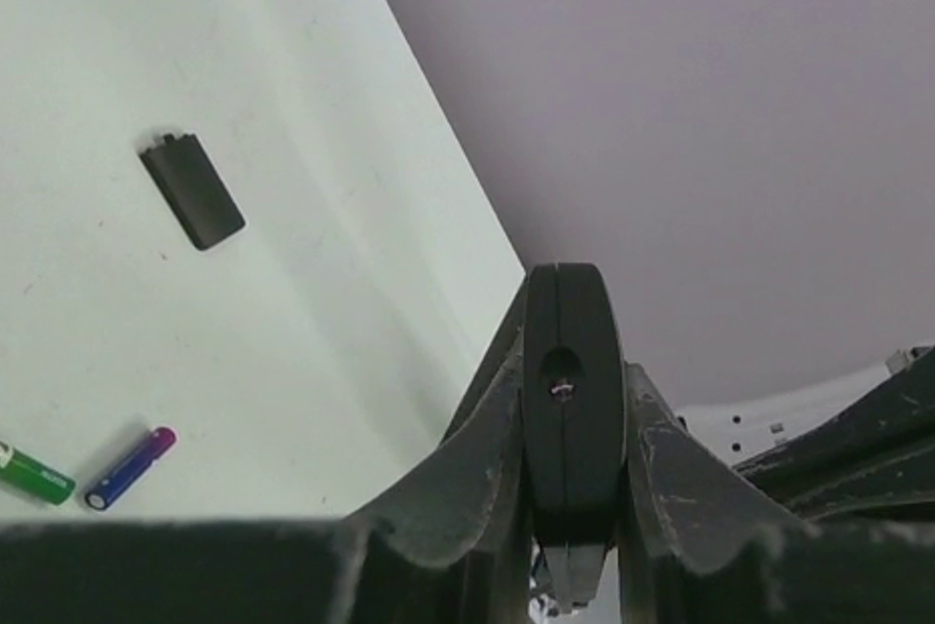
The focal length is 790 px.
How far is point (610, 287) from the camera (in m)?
0.857
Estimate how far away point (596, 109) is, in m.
0.770
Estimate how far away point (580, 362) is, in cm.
10.6
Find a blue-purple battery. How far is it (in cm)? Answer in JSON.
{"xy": [159, 442], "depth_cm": 33.2}
